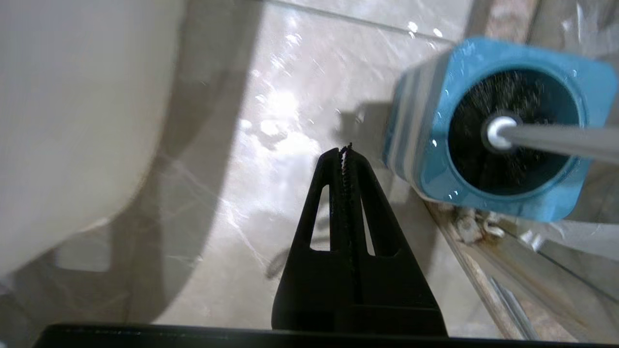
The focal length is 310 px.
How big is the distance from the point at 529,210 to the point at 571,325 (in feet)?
0.253

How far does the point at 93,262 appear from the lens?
40.6cm

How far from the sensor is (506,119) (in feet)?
0.567

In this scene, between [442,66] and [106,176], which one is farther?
[106,176]

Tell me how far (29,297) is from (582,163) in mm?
623

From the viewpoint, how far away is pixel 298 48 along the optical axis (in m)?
0.339

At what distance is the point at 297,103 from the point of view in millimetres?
352

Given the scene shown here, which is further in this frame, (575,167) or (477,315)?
(477,315)

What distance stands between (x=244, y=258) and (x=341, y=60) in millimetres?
269

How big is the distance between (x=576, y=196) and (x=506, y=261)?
96 mm

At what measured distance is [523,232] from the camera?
23.6 centimetres

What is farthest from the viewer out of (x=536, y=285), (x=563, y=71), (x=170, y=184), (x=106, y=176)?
(x=170, y=184)

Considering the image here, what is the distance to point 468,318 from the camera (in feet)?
1.303

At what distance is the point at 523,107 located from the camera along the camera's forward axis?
176 mm

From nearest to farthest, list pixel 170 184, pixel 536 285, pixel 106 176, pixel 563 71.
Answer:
pixel 563 71
pixel 536 285
pixel 106 176
pixel 170 184

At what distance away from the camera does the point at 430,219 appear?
0.374 meters

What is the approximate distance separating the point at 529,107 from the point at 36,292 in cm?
59.3

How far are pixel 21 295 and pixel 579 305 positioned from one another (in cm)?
61.6

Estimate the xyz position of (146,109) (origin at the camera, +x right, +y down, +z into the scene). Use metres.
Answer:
(-0.172, -0.068, 0.327)

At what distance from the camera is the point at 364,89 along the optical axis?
0.347m

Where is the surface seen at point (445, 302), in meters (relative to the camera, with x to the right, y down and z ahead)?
(0.177, 0.168, 0.396)

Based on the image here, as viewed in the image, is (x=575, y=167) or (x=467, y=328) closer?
(x=575, y=167)

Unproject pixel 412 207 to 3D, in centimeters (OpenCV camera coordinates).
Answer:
(12.5, 4.1, 37.3)
